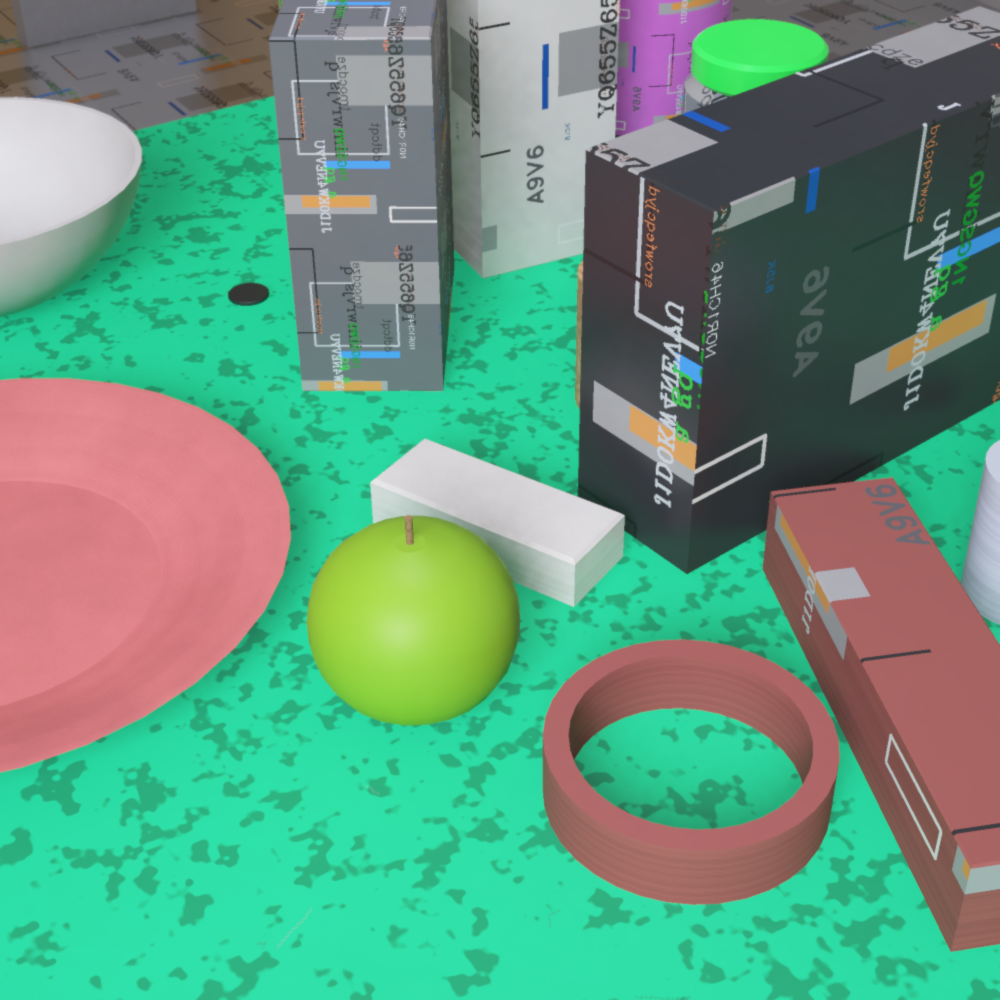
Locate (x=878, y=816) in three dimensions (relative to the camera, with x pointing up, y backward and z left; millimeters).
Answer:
(-100, -517, -119)

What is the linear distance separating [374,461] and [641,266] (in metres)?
0.16

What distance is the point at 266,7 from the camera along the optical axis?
145.20 inches

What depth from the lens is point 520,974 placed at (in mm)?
470

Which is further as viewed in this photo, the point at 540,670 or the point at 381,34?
the point at 381,34

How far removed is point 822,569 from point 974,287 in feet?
0.53

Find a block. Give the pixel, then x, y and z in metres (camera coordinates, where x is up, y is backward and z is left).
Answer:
(508, 517), at (-0.006, -0.607, -0.003)

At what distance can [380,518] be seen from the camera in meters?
0.64

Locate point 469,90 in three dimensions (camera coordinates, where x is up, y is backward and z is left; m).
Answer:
(0.187, -0.750, 0.014)

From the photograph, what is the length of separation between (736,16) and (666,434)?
3233 mm

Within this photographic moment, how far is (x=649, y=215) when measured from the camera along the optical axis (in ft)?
1.80

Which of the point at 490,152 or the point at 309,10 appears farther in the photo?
the point at 490,152

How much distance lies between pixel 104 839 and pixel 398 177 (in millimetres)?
288

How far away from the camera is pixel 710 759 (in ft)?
1.76

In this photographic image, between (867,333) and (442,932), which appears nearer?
(442,932)

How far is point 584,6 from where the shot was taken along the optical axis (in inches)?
29.18

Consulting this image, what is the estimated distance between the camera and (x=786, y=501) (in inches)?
23.14

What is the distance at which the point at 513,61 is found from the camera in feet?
2.43
